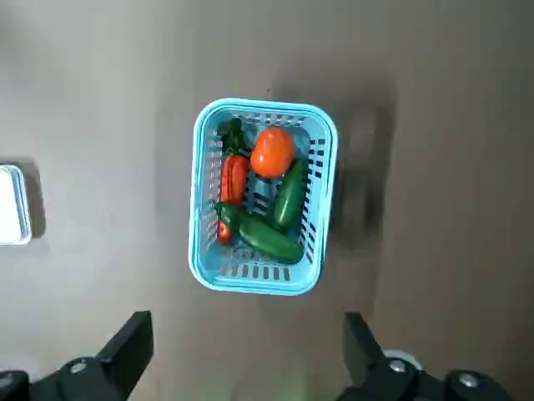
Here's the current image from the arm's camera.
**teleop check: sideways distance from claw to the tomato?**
It's 1.7 cm right.

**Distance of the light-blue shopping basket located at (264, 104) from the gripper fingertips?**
roughly 33.6 cm

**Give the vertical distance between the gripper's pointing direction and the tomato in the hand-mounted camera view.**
9.2 cm up in the wrist view.

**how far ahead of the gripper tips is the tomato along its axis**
Approximately 37.4 cm.

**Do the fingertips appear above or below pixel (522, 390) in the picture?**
The fingertips appear above pixel (522, 390) in the picture.

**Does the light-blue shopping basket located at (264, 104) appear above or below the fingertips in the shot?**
The light-blue shopping basket located at (264, 104) appears above the fingertips in the shot.

